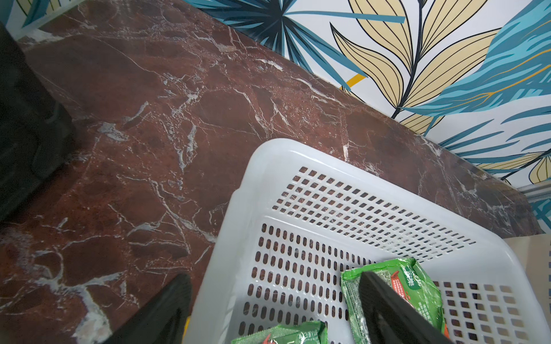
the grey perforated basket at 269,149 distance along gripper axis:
9.2 cm
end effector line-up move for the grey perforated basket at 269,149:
0.5 cm to the left, then 2.9 cm up
